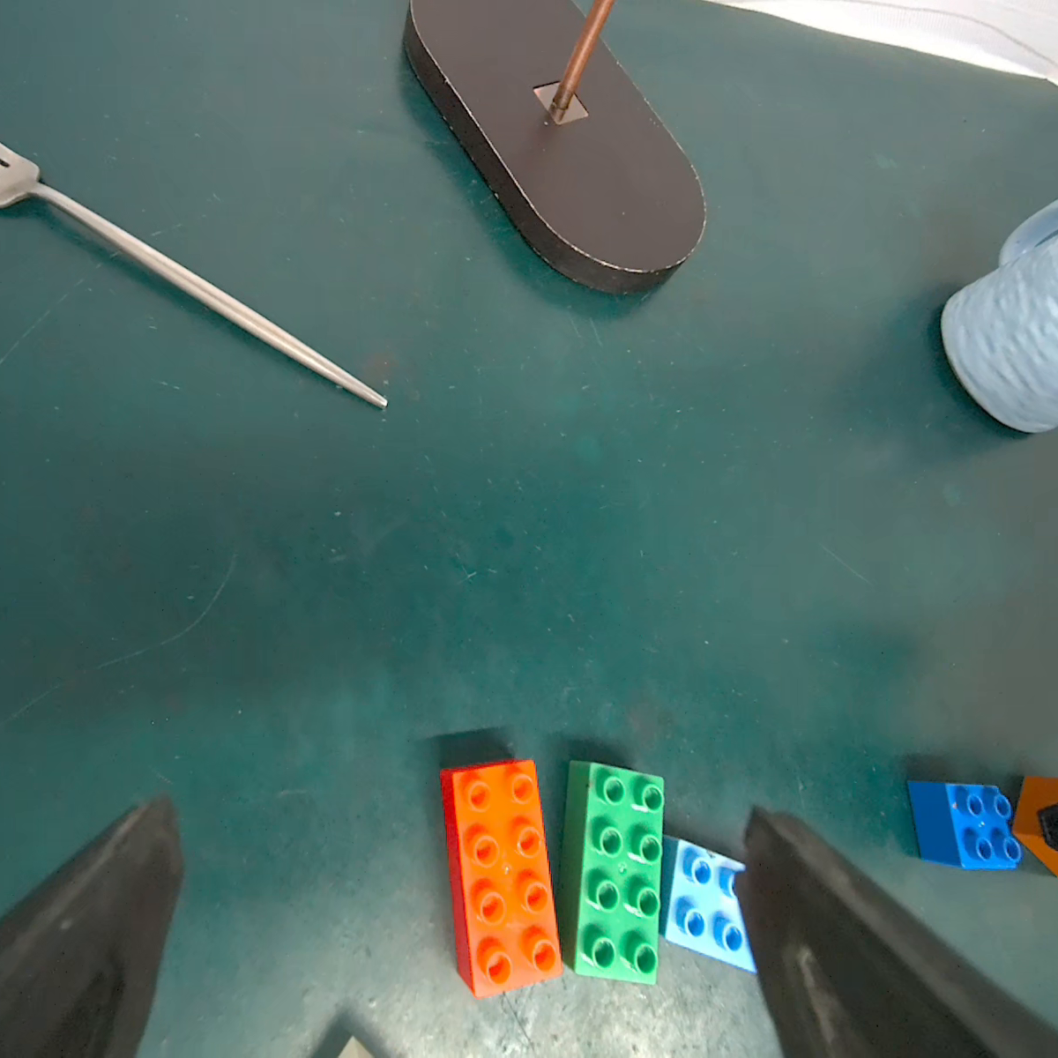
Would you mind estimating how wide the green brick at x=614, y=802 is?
Roughly 1.4 in.
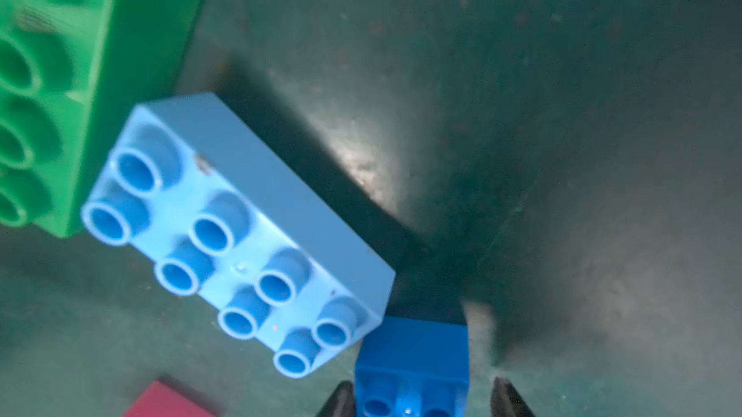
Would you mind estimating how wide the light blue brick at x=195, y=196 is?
Roughly 1.5 in.
